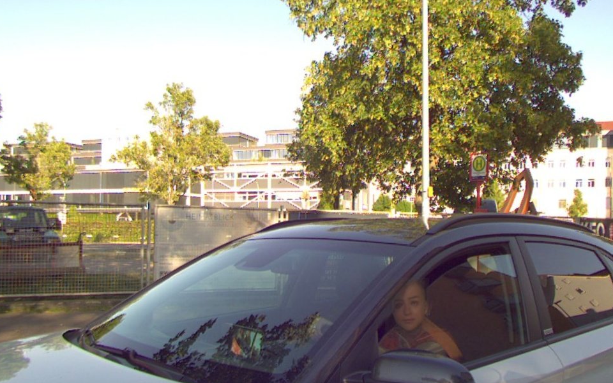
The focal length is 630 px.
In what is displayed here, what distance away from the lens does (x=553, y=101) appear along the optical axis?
689 inches

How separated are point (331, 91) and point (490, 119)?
4544 mm

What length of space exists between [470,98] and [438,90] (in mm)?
2226

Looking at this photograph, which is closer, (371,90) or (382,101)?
(371,90)

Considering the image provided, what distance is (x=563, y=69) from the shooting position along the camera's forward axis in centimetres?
1563

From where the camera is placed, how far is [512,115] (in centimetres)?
1907

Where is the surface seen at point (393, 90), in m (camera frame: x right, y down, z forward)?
(2.31, -2.58, 17.31)

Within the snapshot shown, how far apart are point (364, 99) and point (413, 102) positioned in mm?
1974

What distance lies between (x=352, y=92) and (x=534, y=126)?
6.03m

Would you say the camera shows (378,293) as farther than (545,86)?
No

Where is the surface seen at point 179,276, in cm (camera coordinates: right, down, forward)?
(-56, 36, 275)

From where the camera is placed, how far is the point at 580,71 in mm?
16039

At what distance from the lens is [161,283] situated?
283 centimetres

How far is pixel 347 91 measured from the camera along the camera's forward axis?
17205 millimetres

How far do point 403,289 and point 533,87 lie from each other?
44.6 ft

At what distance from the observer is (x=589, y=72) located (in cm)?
1602

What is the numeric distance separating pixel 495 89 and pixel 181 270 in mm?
14572

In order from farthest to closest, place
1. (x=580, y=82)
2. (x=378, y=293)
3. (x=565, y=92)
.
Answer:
1. (x=565, y=92)
2. (x=580, y=82)
3. (x=378, y=293)

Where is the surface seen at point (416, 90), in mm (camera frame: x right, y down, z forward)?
(2978, -2639, 17691)

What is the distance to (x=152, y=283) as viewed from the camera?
288 centimetres

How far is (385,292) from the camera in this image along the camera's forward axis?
3.91 m

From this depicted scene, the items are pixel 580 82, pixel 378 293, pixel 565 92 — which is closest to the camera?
pixel 378 293
